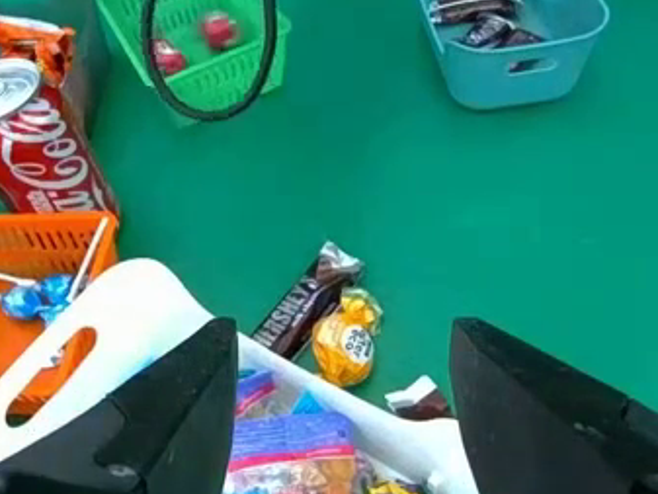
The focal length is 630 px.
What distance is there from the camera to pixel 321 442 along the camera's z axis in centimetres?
27.2

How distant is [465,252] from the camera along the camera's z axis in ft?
1.26

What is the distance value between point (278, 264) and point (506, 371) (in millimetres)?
310

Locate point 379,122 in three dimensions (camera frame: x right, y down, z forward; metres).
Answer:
(0.035, -0.090, 0.461)

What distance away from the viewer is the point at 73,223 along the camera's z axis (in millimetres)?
353

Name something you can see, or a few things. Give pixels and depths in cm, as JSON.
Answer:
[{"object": "brown bar", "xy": [295, 305], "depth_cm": 35.2}, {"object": "gold candy", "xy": [348, 342], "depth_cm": 32.1}]

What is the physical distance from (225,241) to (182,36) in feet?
0.78

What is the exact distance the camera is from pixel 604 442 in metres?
0.07

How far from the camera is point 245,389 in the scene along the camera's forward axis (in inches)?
11.67

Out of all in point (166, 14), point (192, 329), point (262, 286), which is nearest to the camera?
point (192, 329)

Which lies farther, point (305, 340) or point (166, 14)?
point (166, 14)

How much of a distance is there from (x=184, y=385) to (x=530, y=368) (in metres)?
0.04

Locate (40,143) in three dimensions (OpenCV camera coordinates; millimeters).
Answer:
(-156, -56, 325)

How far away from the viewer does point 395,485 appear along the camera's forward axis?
0.28 m

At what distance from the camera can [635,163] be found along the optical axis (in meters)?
0.42

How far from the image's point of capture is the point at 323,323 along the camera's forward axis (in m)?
0.33

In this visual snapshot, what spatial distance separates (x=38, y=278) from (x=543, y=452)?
37.7 centimetres

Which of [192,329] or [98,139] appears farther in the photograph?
[98,139]
